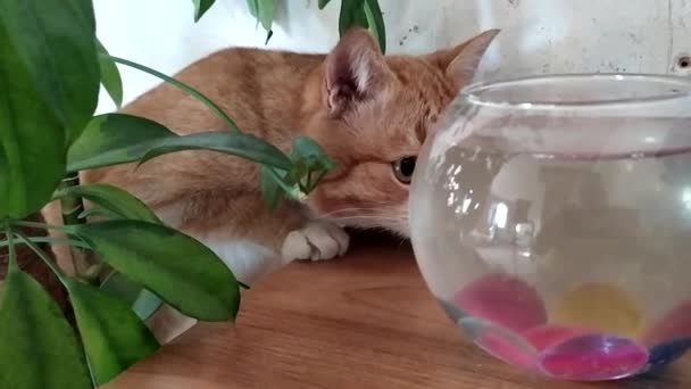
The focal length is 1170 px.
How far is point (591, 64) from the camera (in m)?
0.637
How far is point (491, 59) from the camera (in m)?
0.667
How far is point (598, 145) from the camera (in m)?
0.409
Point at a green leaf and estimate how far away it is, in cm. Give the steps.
Location: (167, 266)
Opposite edges: (74, 225), (238, 305)
Span in pixels = √((238 - 74)² + (305 - 225)²) = 182 px
True span ≈ 7.2 cm
Depth = focal length · true span / span in pixels = 1170 · 7.2 / 182 = 46.3 cm
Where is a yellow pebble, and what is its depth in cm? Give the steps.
Location: (600, 309)
Opposite edges: (555, 304), (646, 319)
Span in pixels = √((646 - 555)² + (319 - 304)²) = 92 px
True span ≈ 3.2 cm
Depth = focal length · true span / span in pixels = 1170 · 3.2 / 92 = 40.7 cm
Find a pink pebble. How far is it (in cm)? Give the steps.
Location: (593, 358)
Opposite edges: (540, 361), (647, 356)
Span in pixels = √((647 - 540)² + (361 - 356)²) = 107 px
True span ≈ 3.9 cm
Depth = focal length · true span / span in pixels = 1170 · 3.9 / 107 = 42.6 cm
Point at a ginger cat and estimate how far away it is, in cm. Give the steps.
Location: (280, 112)
Opposite edges: (85, 180), (494, 33)
Span in pixels = √((494 - 85)² + (180 - 33)²) = 435 px
True span ≈ 24.1 cm
Depth = focal length · true span / span in pixels = 1170 · 24.1 / 435 = 64.8 cm
